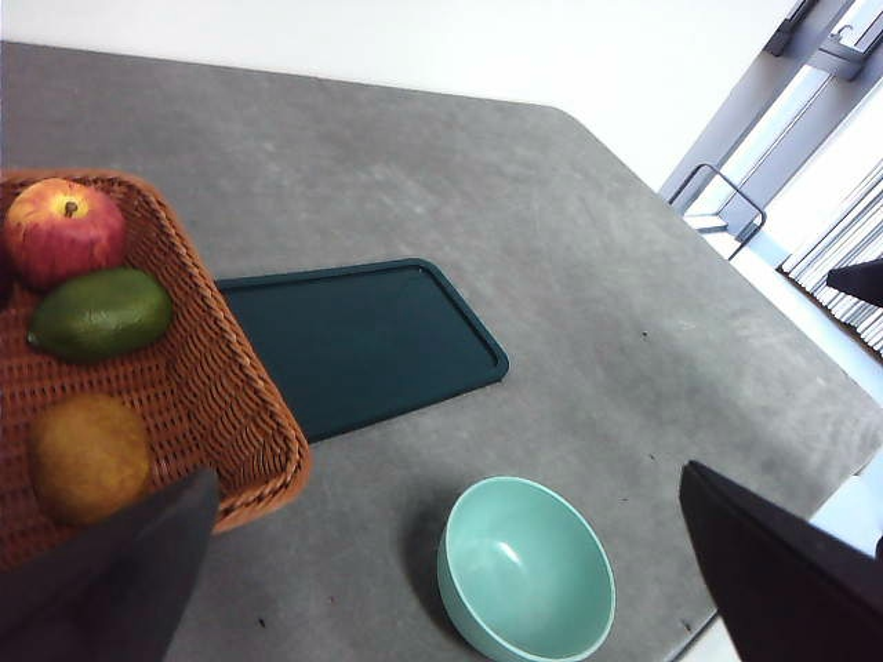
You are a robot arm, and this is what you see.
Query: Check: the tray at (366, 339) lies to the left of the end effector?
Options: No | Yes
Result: Yes
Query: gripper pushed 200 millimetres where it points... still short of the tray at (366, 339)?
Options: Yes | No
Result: Yes
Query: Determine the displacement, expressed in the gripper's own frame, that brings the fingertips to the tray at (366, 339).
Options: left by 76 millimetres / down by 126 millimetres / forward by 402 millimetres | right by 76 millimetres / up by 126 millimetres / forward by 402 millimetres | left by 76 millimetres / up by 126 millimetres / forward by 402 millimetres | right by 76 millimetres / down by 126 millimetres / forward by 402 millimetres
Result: left by 76 millimetres / down by 126 millimetres / forward by 402 millimetres
